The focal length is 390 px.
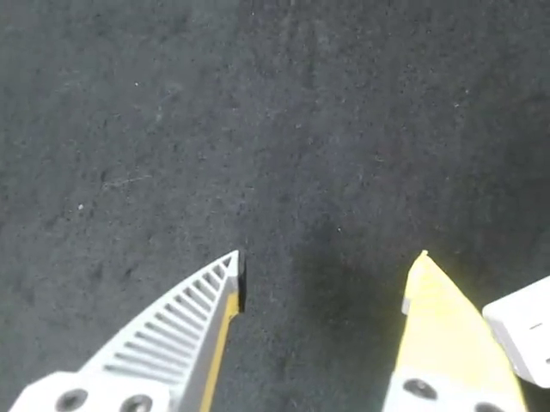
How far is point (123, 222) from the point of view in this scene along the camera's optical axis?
172mm

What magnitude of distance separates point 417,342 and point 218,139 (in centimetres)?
11.7

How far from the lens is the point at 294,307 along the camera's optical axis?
0.527 ft

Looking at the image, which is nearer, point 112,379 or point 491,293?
point 112,379

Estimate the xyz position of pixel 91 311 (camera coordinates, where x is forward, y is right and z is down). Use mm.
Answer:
(167, -74, 47)

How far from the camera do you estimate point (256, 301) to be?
0.162 m

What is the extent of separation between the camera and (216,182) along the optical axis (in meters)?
0.171

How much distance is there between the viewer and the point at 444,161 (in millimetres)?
164

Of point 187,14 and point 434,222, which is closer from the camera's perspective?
point 434,222

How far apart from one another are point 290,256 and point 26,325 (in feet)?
0.386

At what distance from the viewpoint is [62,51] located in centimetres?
18.6

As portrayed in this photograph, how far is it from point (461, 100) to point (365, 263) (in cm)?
8.1

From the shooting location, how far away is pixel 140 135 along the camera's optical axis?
17.7cm

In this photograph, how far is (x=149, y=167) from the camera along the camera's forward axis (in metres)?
0.174

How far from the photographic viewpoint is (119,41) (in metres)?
0.185

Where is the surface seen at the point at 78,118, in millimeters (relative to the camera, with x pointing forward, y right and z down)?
(181, -86, -38)

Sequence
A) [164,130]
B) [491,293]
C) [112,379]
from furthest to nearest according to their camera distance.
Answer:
[164,130] → [491,293] → [112,379]

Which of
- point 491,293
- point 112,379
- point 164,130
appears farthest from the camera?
point 164,130

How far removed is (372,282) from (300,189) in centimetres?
4.9

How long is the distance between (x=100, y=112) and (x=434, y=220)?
0.154 m

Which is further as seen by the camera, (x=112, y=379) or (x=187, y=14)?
(x=187, y=14)

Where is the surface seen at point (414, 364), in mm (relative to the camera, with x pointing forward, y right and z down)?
(85, 32, 35)

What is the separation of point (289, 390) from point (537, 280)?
10.8 centimetres
